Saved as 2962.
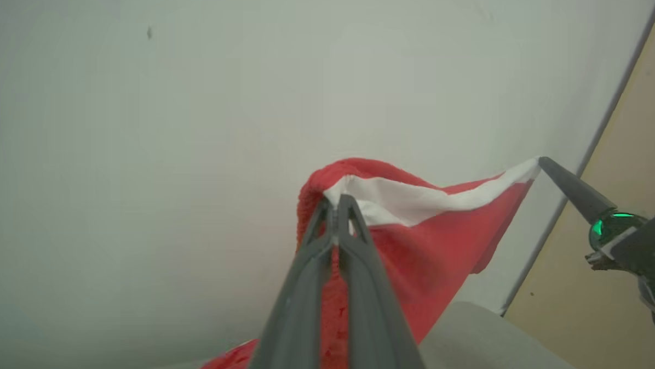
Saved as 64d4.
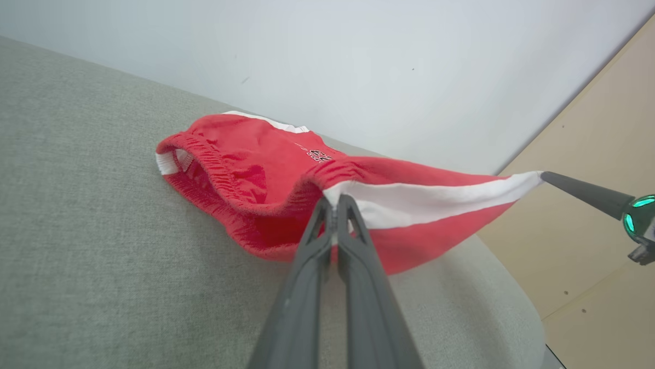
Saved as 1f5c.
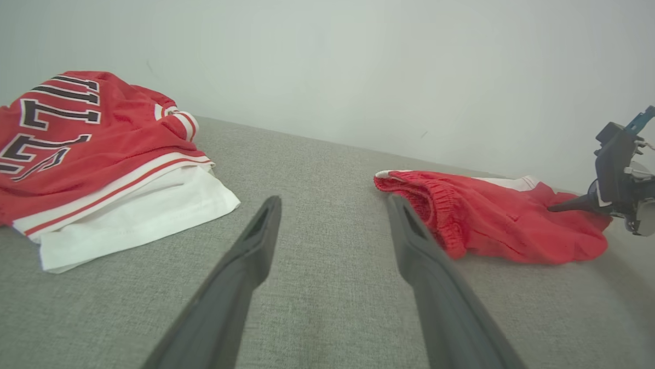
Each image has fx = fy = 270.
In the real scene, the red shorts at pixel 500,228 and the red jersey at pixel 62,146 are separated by 0.434 metres, point to point.
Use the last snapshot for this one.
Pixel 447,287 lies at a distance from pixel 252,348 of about 0.137 metres.
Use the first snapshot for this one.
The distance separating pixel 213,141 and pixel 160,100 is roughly 0.059 metres.
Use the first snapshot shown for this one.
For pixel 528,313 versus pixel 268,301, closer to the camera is pixel 268,301.
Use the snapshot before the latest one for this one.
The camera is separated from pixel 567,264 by 1.068 metres.
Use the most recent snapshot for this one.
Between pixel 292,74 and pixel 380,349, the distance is 0.508 metres.
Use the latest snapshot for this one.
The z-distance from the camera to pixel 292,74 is 0.538 metres.
